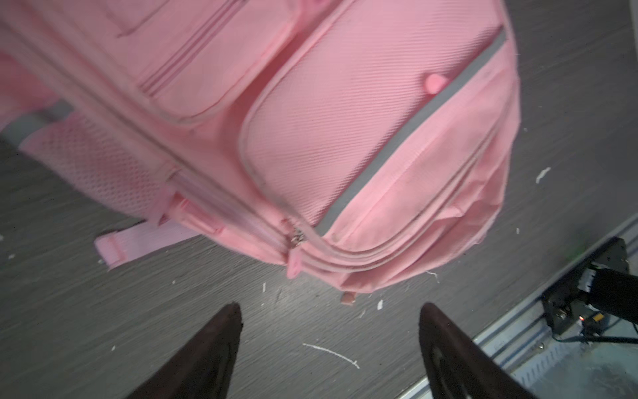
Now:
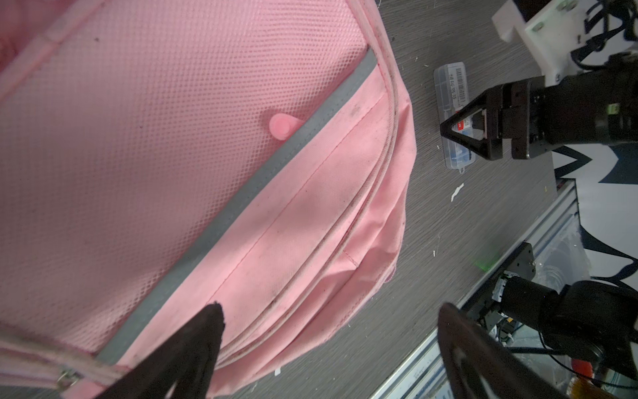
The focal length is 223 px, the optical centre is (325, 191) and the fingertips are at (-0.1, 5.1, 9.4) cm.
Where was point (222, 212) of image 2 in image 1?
[386, 145]
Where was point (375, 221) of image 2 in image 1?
[478, 180]
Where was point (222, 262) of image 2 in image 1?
[383, 181]
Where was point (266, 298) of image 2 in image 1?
[412, 213]
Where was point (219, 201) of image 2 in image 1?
[386, 137]
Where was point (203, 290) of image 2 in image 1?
[369, 200]
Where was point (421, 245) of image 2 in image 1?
[505, 220]
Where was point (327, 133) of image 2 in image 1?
[465, 90]
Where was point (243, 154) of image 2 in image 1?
[404, 104]
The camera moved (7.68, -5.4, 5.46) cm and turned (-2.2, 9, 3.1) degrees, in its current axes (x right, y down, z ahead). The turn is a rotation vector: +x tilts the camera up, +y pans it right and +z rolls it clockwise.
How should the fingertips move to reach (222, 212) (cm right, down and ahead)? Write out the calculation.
Match in image 1: (386, 145)
Lens distortion: small
With the camera's turn undone = (386, 145) rotated by (2.2, -9, -3.1) degrees = (347, 135)
Parallax in x = 347 - 222 = 125 px
Pixels from centre = 347 - 325 = 22 px
Depth = (focal length * move right - pixels from centre * move ahead) / parallax = (223 * 7.68 - 22 * 5.46) / 125 = (1712.64 - 120.12) / 125 = 1592.52 / 125 = 12.7 cm
Right of the camera = (x - centre x) * depth / focal length = (222 - 325) * 12.7 / 223 = -5.9 cm
Down from the camera = (y - centre y) * depth / focal length = (212 - 191) * 12.7 / 223 = 1.2 cm
From the fingertips = (right, down, depth) - fingertips = (-5.9, 1.2, 12.7) - (-0.1, 5.1, 9.4) = (-5.8, -3.9, 3.3) cm
Would the fingertips close on that exact spot? no
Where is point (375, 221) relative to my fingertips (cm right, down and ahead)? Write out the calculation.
Match in image 1: (478, 180)
Lens distortion: small
With the camera's turn undone = (478, 180) rotated by (2.2, -9, -3.1) degrees = (431, 166)
Parallax in x = 431 - 375 = 56 px
Pixels from centre = 431 - 325 = 106 px
Depth = (focal length * move right - pixels from centre * move ahead) / parallax = (223 * 7.68 - 106 * 5.46) / 56 = (1712.64 - 578.76) / 56 = 1133.88 / 56 = 20.2 cm
Right of the camera ≈ 4.5 cm
Down from the camera ≈ 2.5 cm
From the fingertips = (right, down, depth) - fingertips = (4.5, 2.5, 20.2) - (-0.1, 5.1, 9.4) = (4.6, -2.6, 10.8) cm
Would the fingertips close on that exact spot? no
